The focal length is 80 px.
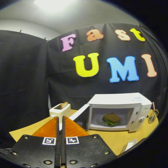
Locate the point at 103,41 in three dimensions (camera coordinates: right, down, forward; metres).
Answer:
(0.294, -0.597, 0.794)

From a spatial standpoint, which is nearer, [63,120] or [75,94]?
[63,120]

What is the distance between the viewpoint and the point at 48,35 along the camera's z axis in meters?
1.659

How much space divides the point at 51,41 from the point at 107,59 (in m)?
1.010

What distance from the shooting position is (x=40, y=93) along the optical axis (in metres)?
0.907

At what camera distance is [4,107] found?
1.438 ft

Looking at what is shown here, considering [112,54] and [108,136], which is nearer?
[108,136]

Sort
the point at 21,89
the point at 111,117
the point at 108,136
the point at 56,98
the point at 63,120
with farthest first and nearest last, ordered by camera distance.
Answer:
1. the point at 56,98
2. the point at 21,89
3. the point at 111,117
4. the point at 108,136
5. the point at 63,120

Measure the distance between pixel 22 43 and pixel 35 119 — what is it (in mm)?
1247

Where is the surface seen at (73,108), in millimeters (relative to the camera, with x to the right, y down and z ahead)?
(-121, 363, 955)

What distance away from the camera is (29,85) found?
2.544ft

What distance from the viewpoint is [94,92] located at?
86.6 centimetres

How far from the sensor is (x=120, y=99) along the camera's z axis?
0.456 meters

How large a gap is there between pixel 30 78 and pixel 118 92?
3.471ft

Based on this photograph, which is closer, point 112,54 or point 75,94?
point 112,54

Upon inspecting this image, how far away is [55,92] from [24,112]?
1.765ft

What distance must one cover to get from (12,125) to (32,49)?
120.7 cm

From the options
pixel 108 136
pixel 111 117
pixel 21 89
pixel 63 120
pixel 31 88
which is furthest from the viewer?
pixel 31 88

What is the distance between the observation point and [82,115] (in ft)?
1.067

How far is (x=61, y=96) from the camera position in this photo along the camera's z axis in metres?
1.004

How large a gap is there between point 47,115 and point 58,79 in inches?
26.51

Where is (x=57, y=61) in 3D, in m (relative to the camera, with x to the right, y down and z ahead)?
(-0.371, -0.384, 1.024)

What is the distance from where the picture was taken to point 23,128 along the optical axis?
0.381 metres
